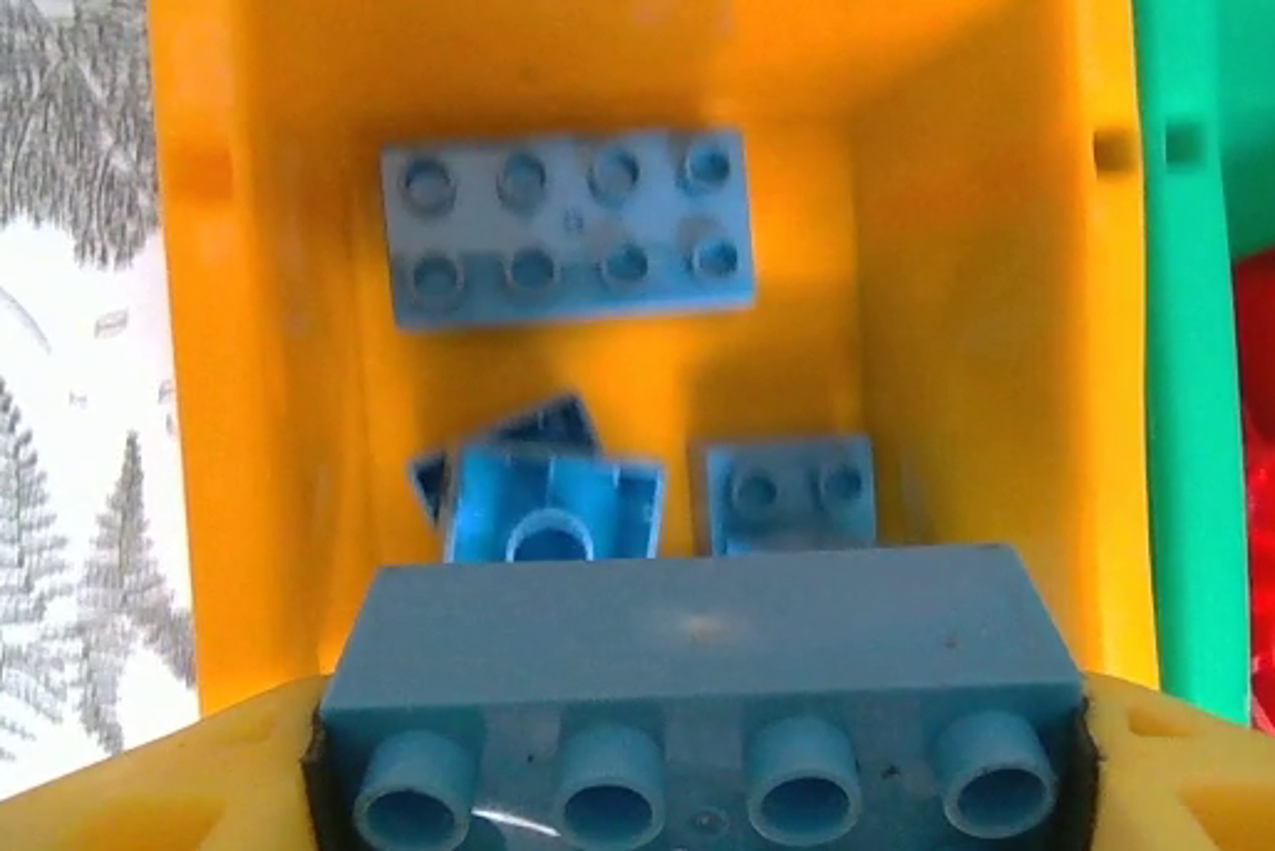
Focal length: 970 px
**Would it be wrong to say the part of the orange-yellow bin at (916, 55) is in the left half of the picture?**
yes

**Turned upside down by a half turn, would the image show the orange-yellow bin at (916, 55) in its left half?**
yes

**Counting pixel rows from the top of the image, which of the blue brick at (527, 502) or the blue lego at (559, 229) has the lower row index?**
the blue lego

